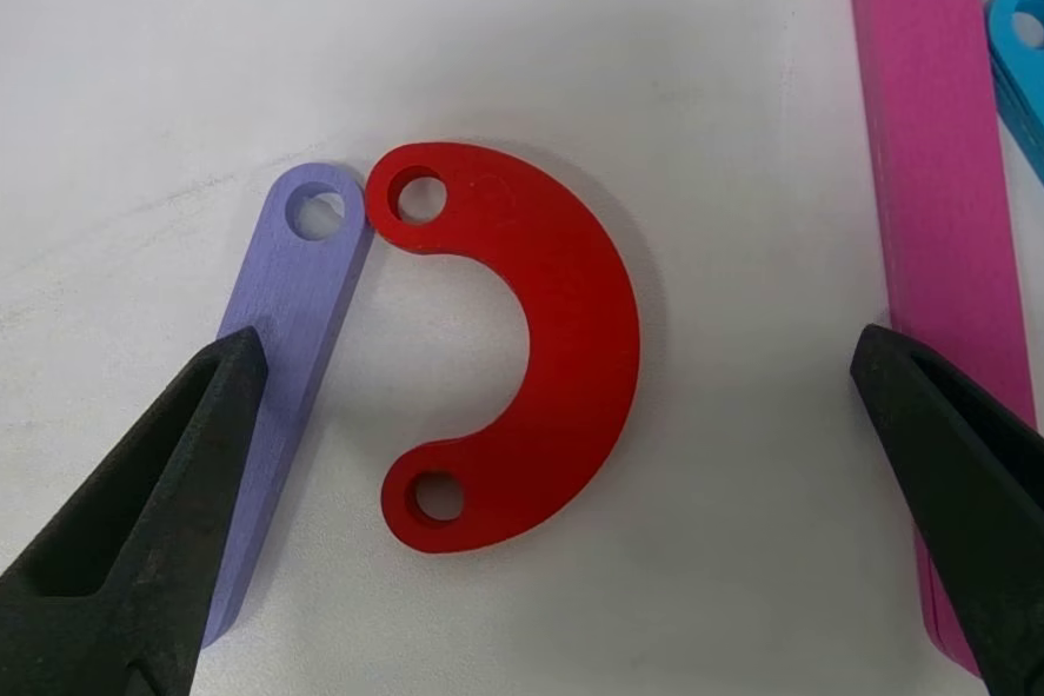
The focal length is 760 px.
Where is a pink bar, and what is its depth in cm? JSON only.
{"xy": [921, 27], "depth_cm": 12.5}
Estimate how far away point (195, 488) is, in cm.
9.1
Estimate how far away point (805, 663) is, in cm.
12.7
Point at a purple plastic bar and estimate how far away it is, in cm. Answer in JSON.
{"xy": [298, 274], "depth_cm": 12.9}
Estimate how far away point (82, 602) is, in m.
0.072
